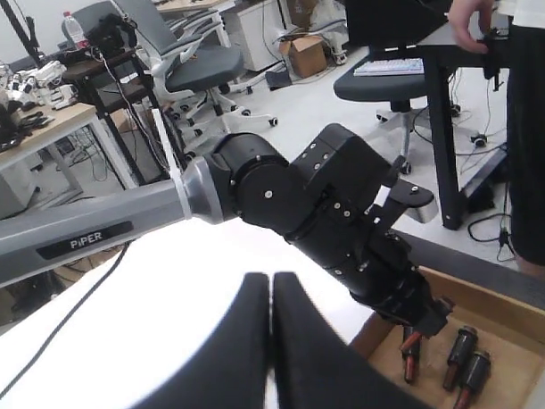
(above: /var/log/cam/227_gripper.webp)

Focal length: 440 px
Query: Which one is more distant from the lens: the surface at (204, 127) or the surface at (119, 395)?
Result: surface at (204, 127)
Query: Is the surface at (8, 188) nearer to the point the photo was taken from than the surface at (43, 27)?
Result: Yes
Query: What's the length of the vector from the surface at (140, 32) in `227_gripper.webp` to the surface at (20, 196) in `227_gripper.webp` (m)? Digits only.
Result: 1.31
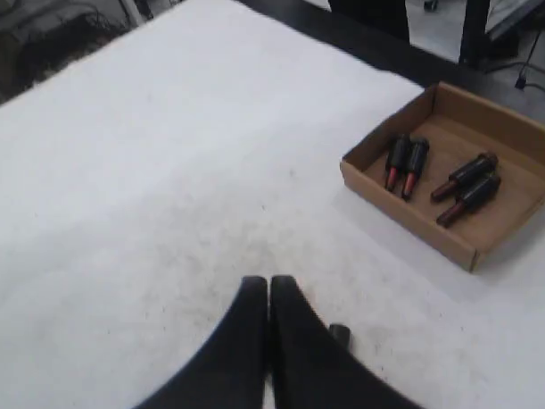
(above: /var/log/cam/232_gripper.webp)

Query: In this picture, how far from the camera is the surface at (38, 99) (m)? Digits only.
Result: 0.69
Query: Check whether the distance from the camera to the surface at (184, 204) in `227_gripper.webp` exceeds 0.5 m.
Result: No
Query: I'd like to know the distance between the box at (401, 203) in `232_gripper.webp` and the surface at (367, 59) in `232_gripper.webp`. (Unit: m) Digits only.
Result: 0.27
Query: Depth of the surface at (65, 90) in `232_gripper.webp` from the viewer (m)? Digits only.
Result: 0.69
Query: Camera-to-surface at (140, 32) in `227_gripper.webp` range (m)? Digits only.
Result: 2.23
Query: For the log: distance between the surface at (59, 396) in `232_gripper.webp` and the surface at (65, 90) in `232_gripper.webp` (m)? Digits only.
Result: 0.48
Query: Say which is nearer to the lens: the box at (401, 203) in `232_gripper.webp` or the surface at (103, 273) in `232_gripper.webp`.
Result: box at (401, 203) in `232_gripper.webp`
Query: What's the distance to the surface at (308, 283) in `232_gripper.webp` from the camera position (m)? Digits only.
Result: 0.41
